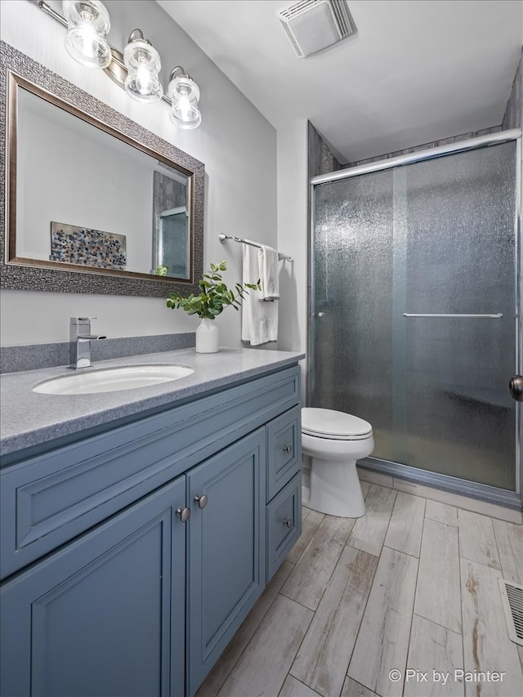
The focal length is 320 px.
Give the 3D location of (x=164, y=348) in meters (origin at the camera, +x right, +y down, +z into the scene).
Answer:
(-0.41, 0.00, 1.38)

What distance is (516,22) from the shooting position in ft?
4.74

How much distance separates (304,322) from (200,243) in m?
0.94

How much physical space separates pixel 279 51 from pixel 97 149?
1.11 metres

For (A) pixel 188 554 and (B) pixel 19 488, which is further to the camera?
(A) pixel 188 554

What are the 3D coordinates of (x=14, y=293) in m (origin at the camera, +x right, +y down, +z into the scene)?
(-0.71, -0.16, 0.93)

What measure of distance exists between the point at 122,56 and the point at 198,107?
1.48 feet

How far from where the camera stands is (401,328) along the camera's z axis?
2053mm

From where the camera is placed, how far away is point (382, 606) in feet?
3.93

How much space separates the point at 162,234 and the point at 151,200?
13 centimetres

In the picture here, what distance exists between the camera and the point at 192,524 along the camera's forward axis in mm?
791

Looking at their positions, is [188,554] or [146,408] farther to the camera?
[188,554]

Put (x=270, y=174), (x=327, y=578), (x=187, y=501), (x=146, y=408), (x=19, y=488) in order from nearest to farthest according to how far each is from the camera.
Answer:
(x=19, y=488) < (x=146, y=408) < (x=187, y=501) < (x=327, y=578) < (x=270, y=174)

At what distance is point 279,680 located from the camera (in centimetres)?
95

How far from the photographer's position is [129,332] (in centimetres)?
125

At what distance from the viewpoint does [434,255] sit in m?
1.93

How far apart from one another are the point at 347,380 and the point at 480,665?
144 cm

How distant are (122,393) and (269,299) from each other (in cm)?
134

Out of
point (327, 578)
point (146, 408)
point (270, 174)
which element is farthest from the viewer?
point (270, 174)

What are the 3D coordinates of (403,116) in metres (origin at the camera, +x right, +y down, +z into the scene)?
(0.93, -1.52, 2.13)

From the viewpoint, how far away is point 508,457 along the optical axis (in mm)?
1780

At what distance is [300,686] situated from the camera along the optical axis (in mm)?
936
